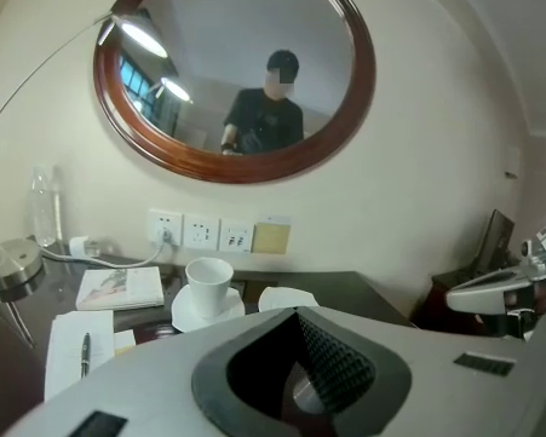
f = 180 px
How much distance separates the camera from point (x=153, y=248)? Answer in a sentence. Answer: Relative to the camera, point (x=153, y=248) sits at a depth of 458 millimetres.
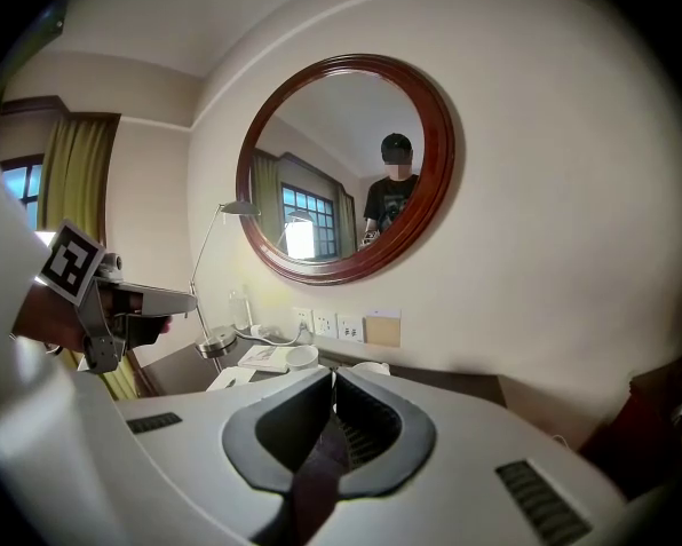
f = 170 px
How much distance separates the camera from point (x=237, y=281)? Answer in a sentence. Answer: Relative to the camera, point (x=237, y=281) sits at a depth of 780 millimetres.
